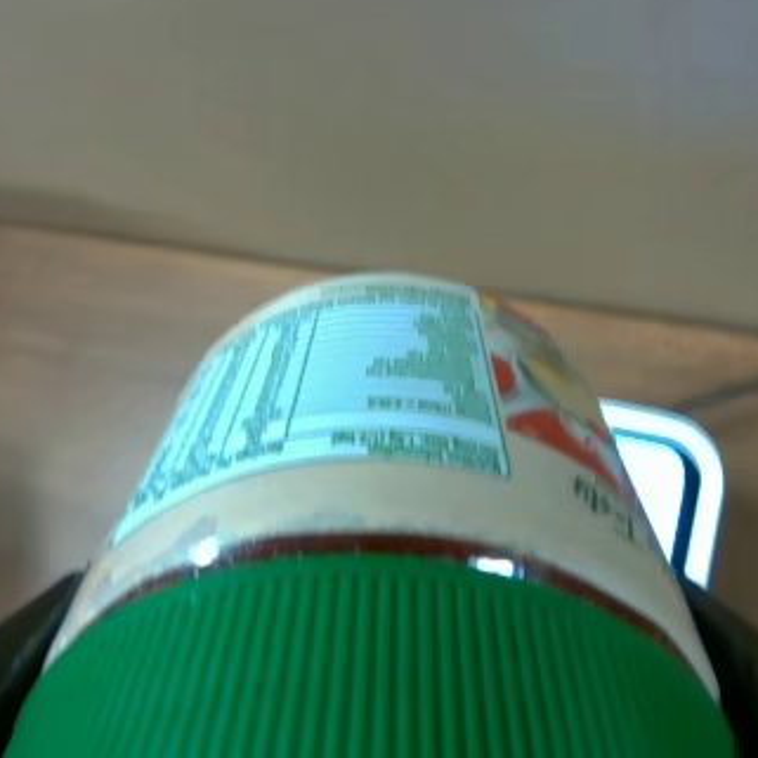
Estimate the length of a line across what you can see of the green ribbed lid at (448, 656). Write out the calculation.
True span ≈ 5.2 cm
Edges: (62, 656), (669, 656)
Span in pixels = 669 − 62 = 607 px
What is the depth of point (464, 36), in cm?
30.2
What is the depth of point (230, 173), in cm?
46.2
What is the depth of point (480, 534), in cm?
6.6
